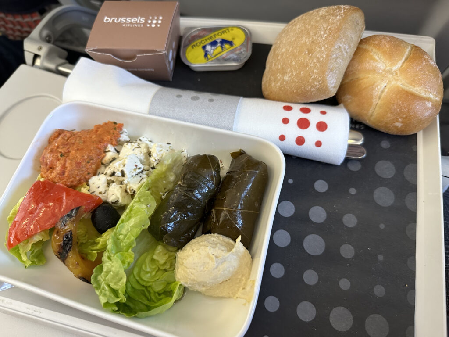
the stuffed grape leaf roll seen at <238, 199> grasp width ... 3 cm
the roasted red pepper slice seen at <45, 209> width across ... 3 cm
real length of the butter container seen at <216, 48> ... 6 cm
the kaiser bread roll seen at <392, 85> distance from viewpoint ... 25 cm
the wrapped cutlery bundle seen at <218, 112> longest visible dimension ... 20 cm
